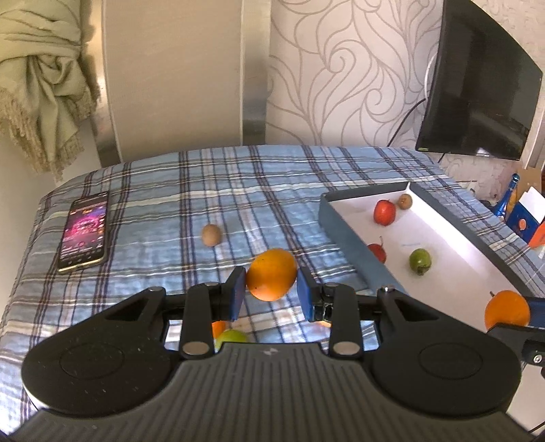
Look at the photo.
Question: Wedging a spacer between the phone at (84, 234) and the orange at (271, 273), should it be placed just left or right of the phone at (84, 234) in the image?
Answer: right

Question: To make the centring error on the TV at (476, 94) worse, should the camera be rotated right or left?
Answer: left

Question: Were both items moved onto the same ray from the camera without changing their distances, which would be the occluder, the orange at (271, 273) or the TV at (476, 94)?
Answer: the orange

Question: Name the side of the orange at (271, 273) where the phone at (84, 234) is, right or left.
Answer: left

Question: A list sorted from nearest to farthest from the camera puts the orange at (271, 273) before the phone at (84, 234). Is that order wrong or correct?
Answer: correct

